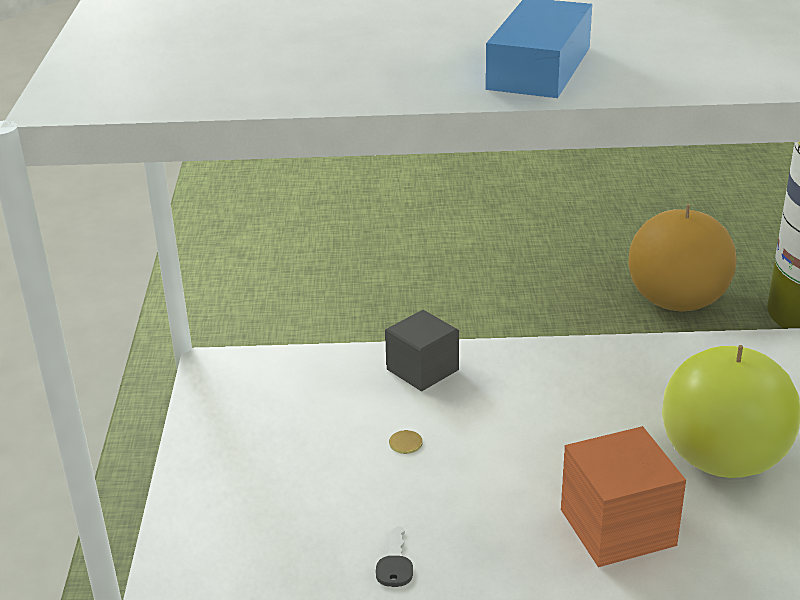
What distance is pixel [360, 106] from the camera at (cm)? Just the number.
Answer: 45.4
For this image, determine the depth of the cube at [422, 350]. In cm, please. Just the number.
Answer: 74.0
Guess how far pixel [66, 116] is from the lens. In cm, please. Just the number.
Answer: 45.4
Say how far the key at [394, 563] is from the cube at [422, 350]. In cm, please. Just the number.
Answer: 15.6
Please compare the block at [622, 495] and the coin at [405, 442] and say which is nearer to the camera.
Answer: block
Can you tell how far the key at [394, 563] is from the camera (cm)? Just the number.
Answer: 62.8
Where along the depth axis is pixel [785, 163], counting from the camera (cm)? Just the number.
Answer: 104.9
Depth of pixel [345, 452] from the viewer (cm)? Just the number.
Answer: 70.9
